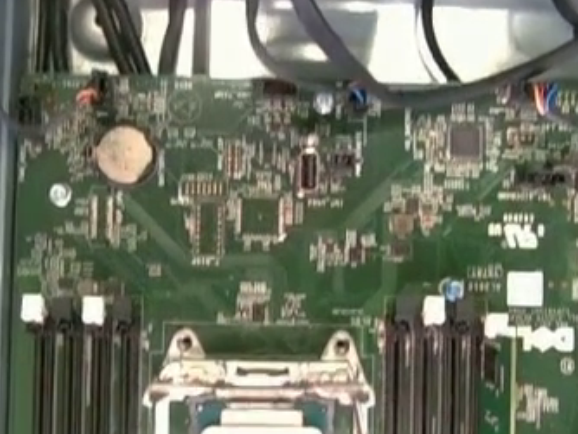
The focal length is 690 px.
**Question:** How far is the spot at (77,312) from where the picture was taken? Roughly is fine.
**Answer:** 23cm

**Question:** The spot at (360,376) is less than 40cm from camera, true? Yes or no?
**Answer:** yes

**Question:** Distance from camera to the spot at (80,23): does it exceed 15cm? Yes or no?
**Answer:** yes

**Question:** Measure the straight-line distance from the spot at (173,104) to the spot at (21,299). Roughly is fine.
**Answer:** 9cm

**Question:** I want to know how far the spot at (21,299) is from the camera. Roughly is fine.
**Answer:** 24cm

